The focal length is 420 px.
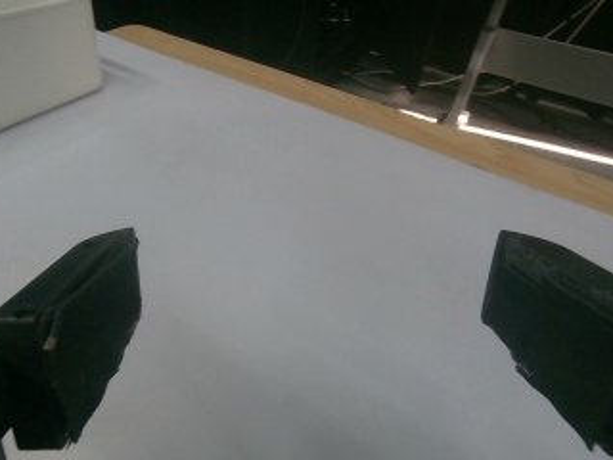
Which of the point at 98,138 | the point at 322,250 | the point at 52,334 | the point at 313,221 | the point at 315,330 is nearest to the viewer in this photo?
the point at 52,334

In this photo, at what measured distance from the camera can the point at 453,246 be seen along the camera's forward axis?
0.314 m

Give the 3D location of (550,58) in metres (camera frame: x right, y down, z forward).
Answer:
(0.833, -0.588, 1.499)

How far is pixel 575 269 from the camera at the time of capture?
0.246 feet

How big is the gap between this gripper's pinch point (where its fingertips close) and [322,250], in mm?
183

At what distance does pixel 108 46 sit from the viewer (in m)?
0.507

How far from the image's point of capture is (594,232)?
34.5 cm

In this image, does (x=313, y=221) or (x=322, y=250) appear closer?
(x=322, y=250)

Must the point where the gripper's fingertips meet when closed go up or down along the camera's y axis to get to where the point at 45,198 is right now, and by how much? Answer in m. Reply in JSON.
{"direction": "up", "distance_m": 0.030}

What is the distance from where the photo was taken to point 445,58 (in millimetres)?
1929

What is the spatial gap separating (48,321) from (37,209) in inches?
11.14

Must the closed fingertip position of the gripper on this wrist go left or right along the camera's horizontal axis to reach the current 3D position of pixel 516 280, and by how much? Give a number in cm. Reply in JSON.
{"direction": "right", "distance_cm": 4.1}

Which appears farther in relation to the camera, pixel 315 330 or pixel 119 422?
pixel 315 330

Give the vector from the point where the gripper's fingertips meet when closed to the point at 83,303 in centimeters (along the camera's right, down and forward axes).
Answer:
(-3.5, 0.6, -4.8)

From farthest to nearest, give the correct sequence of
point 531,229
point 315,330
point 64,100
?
point 64,100 → point 531,229 → point 315,330

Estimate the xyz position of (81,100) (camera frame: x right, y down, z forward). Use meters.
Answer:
(-0.230, -0.133, 0.406)

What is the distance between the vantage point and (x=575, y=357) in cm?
7.2

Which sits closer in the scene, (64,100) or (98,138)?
(98,138)

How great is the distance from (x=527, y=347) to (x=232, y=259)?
0.217m

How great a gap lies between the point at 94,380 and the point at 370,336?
0.648 feet

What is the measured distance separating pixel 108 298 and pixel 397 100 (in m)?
1.950

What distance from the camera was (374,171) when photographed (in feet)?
1.222

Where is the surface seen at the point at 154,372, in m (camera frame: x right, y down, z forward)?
(-0.081, 0.076, 0.214)

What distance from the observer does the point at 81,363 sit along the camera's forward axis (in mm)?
65

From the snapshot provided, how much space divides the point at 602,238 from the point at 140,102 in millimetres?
429

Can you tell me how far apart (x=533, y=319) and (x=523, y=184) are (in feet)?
1.123

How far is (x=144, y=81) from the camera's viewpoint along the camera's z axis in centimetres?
45.0
